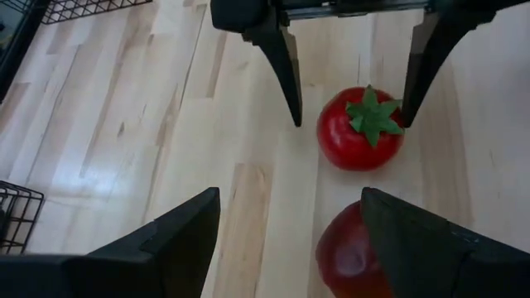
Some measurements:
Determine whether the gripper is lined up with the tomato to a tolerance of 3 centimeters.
No

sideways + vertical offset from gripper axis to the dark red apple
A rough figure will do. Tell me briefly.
That's 4 centimeters to the right and 7 centimeters down.

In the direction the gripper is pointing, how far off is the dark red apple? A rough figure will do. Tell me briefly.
Around 4 centimeters forward.

